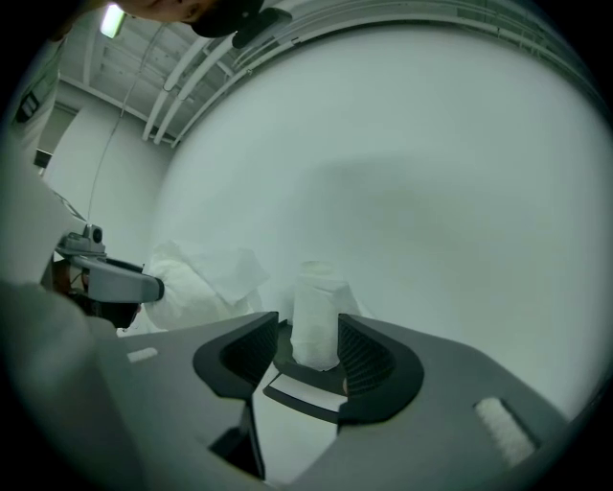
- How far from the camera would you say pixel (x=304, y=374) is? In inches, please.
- Maybe 4.8 in.
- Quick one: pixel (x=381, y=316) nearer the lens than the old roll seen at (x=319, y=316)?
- no
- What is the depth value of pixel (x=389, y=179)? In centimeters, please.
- Looks like 18.4 cm.
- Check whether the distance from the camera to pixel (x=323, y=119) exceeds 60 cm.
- no
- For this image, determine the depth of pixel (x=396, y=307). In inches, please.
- Estimated at 6.0 in.
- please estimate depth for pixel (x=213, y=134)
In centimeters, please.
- It's roughly 57.7 cm from the lens.
